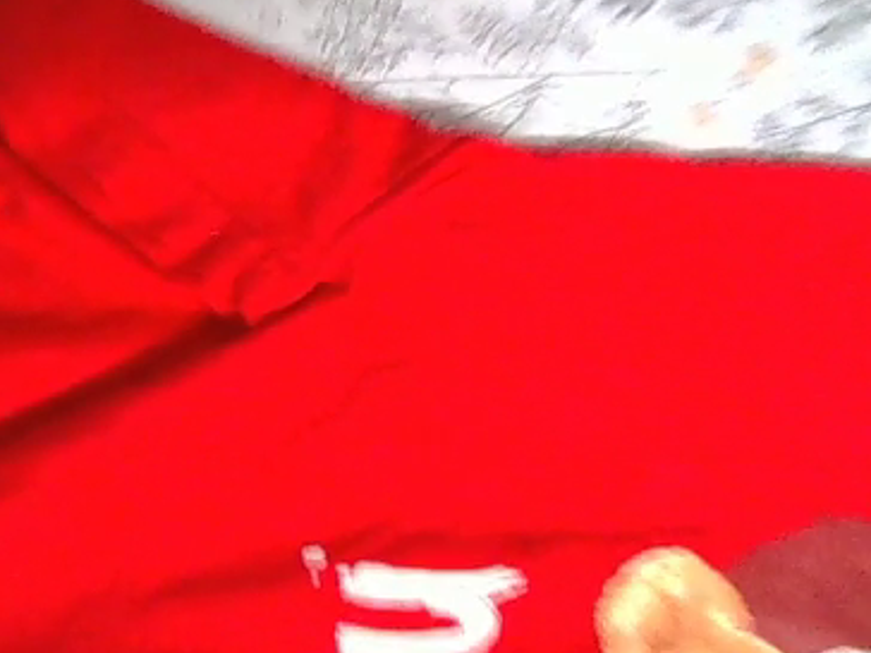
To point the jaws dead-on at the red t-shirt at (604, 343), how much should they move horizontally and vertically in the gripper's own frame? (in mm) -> right: 56 millimetres, then down: 78 millimetres
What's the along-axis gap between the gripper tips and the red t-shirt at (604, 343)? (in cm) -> roughly 18.9 centimetres
